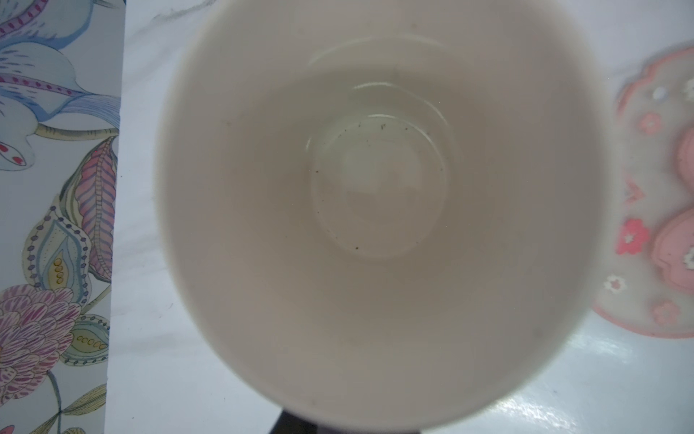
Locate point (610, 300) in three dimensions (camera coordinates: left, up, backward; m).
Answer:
(-0.128, -0.040, -0.117)

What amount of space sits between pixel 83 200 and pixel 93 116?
67 mm

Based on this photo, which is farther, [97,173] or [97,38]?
[97,173]

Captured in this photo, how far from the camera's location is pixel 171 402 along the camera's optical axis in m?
0.185

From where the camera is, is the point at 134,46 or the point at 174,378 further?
the point at 174,378

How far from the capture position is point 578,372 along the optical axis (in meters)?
0.123

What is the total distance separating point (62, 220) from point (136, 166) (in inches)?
3.84

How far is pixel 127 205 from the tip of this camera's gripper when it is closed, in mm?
182

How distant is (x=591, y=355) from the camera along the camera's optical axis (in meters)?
0.121

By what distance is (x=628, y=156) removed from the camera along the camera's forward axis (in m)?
0.109

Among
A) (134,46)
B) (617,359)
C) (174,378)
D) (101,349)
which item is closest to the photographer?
(617,359)

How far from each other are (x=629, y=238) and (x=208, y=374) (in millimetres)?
257

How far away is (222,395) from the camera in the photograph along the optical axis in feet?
0.570

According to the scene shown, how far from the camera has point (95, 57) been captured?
0.639 ft

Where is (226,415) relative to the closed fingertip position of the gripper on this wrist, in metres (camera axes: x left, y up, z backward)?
(0.084, -0.087, -0.080)

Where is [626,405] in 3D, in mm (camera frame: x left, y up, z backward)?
(-139, -90, -120)

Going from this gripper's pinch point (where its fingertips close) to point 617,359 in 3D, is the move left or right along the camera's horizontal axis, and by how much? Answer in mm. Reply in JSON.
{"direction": "right", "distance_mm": 134}

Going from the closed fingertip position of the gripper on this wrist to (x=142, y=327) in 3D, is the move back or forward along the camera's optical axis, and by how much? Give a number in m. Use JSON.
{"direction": "forward", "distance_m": 0.088}

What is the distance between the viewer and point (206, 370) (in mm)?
175

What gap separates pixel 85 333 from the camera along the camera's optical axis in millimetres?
230

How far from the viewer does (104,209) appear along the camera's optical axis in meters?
0.224

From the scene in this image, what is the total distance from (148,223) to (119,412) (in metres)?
0.155

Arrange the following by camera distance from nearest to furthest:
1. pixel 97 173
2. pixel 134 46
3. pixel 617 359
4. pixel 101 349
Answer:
pixel 617 359, pixel 134 46, pixel 97 173, pixel 101 349

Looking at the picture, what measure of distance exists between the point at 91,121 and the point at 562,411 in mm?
372

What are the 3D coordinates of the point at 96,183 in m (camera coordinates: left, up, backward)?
(0.218, 0.023, -0.214)

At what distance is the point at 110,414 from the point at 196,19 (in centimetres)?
29.0

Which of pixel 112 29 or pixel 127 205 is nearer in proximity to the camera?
pixel 127 205
